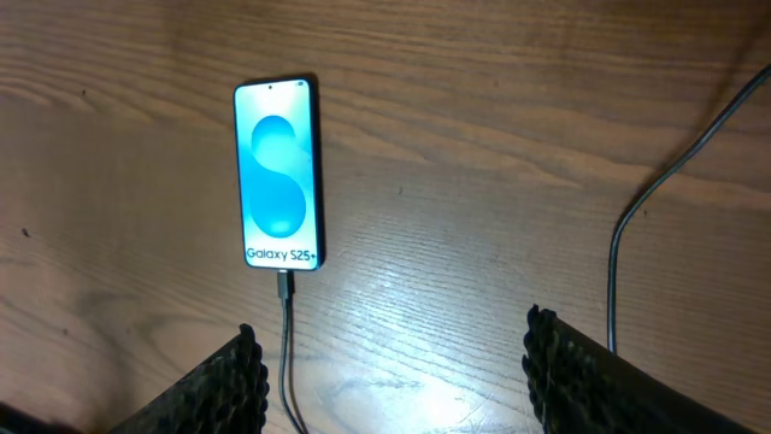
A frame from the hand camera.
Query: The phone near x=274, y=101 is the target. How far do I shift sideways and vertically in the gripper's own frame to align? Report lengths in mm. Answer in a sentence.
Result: Move the gripper 89 millimeters to the left and 24 millimeters up.
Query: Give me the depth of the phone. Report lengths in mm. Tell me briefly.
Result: Maybe 316 millimeters.
